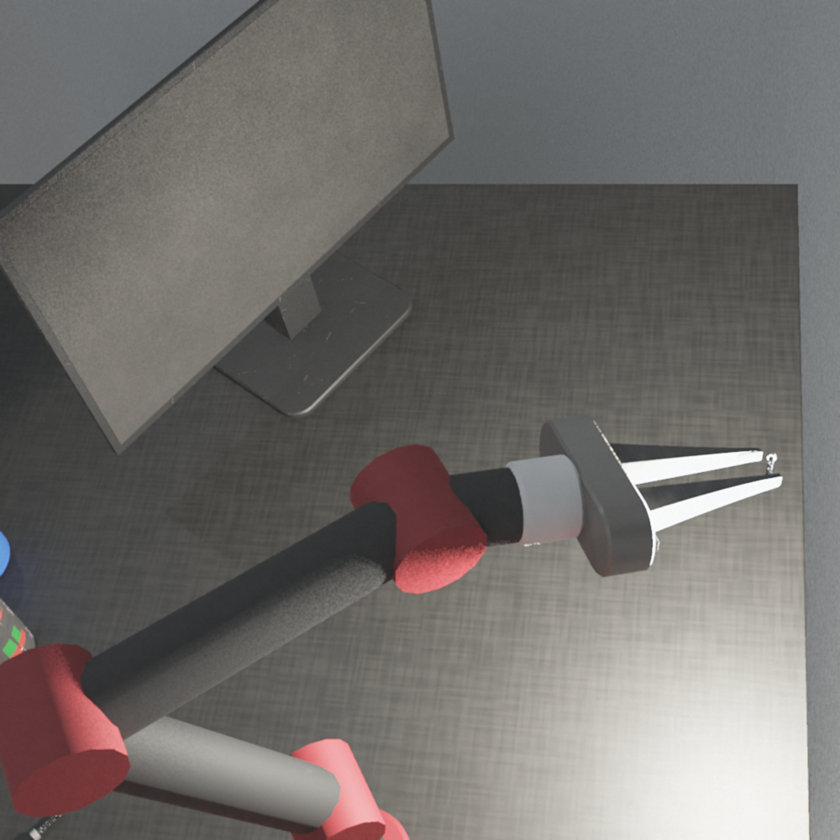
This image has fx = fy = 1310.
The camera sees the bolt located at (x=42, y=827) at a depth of 1.29 m.
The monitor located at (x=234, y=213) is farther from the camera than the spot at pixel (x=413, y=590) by 0.46 m.
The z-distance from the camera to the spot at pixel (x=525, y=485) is 0.92 m.
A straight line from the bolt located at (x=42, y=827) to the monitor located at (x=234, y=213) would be 0.65 m long.
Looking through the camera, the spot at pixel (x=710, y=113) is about 2.62 m away.
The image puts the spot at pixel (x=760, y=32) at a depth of 2.74 m.
